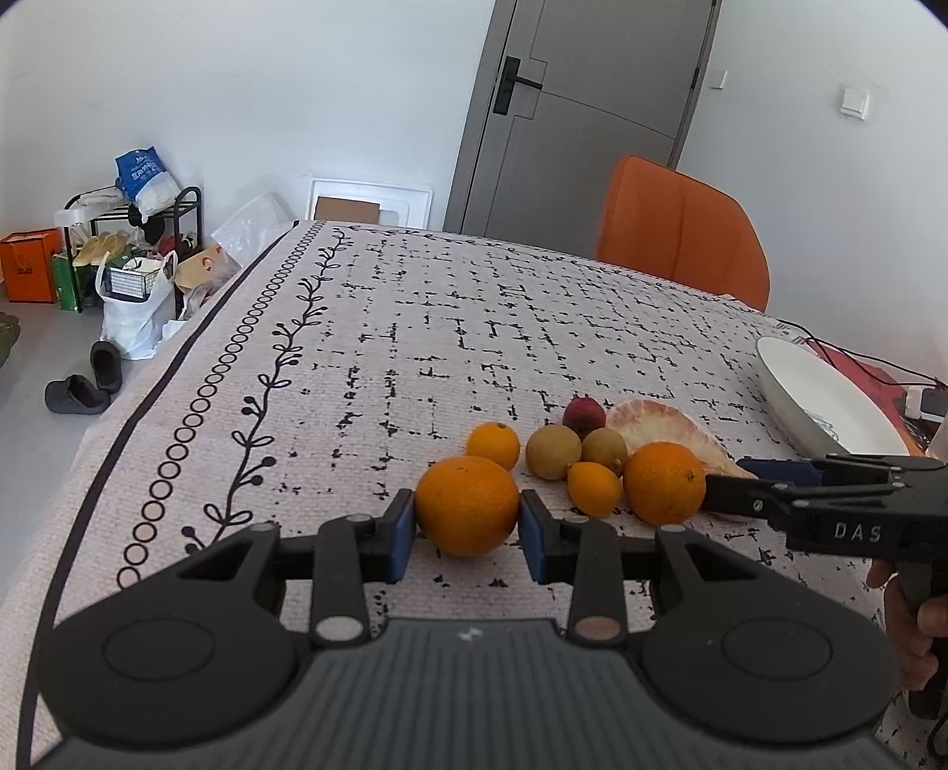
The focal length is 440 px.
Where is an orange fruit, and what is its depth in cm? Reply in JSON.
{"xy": [466, 498], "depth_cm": 13.6}
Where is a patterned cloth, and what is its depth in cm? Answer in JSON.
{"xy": [350, 359], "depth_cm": 24.5}
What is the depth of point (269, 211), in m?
1.357
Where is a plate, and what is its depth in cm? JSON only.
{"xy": [824, 415], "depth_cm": 33.7}
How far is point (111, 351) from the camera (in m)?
1.146
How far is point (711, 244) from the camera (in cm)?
80.4
